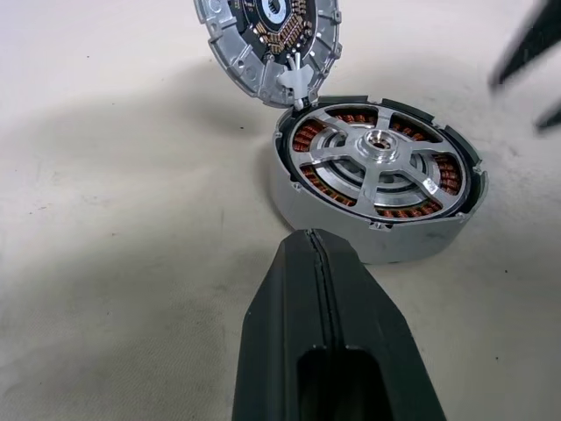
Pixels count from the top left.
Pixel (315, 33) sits 6 in from the camera.
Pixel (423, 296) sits 5 in from the camera.
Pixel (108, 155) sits 7 in from the camera.
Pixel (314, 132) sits 6 in from the camera.
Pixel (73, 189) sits 6 in from the camera.
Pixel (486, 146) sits 8 in from the camera.
